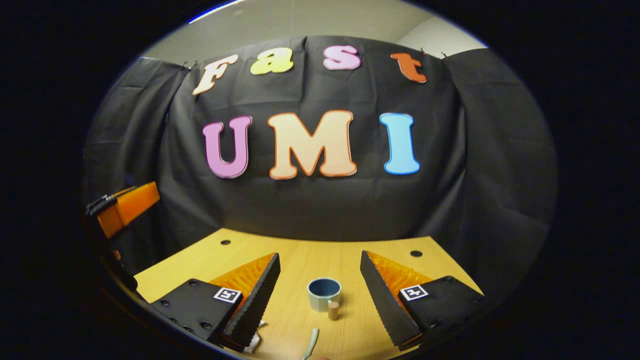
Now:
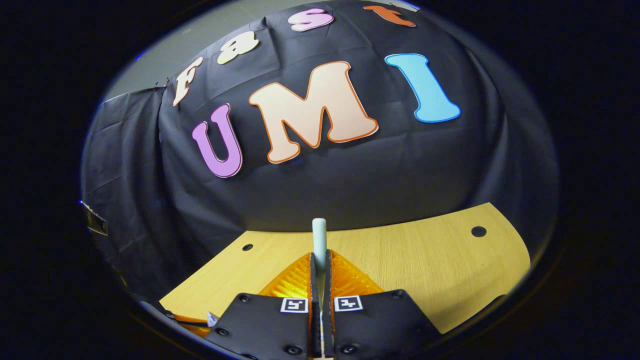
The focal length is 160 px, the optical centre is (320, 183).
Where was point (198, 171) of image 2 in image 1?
[195, 163]
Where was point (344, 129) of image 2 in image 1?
[332, 166]
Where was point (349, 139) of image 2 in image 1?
[333, 175]
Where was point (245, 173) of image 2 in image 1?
[243, 178]
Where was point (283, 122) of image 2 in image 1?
[290, 148]
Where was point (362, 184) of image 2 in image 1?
[333, 208]
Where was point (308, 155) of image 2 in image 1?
[300, 178]
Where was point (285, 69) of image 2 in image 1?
[304, 104]
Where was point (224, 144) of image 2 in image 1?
[233, 150]
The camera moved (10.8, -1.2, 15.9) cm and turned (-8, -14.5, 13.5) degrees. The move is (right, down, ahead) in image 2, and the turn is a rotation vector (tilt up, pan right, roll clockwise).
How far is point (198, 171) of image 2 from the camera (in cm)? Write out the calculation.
Match in image 1: (195, 163)
Lens distortion: too large to triangulate
Estimated depth ≈ 58.0 cm
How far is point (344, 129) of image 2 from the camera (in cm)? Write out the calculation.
Match in image 1: (332, 166)
Lens distortion: too large to triangulate
Estimated depth ≈ 45.0 cm
